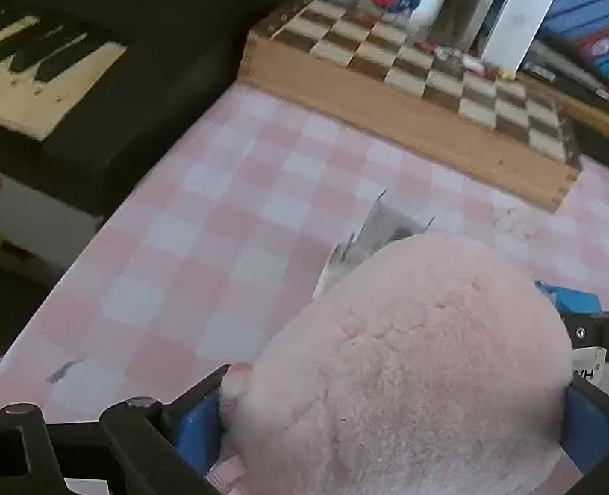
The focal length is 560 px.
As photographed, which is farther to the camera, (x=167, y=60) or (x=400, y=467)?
(x=167, y=60)

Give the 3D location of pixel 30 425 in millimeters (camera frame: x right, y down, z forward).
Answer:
(-49, 31, 87)

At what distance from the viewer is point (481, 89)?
43.7cm

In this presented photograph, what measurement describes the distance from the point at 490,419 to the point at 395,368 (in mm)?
24

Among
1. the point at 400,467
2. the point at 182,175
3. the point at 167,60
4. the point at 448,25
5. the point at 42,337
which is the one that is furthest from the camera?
the point at 448,25

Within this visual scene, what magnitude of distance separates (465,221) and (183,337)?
215 mm

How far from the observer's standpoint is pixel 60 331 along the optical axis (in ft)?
0.78

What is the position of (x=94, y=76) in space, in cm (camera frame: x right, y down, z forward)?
(-14.7, -11.5, 35.2)

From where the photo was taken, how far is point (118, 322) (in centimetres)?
25.0

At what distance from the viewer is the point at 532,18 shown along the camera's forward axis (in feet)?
1.49

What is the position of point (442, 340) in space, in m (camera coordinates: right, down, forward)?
(0.028, 0.019, 0.111)

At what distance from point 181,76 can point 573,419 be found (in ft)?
1.08

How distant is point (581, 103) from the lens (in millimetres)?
515

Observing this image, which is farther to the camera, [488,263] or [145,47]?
[145,47]

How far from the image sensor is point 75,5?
0.39 metres

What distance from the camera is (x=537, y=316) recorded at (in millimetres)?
117

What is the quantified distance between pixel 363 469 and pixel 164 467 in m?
0.04

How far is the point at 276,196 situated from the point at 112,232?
0.10m

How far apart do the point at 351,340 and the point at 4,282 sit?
2.254ft

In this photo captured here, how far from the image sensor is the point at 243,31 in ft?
1.37

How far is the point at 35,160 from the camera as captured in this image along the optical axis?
0.32 m

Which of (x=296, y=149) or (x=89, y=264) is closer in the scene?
(x=89, y=264)

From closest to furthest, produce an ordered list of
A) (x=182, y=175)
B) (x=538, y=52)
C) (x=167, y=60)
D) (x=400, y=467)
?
(x=400, y=467) < (x=182, y=175) < (x=167, y=60) < (x=538, y=52)
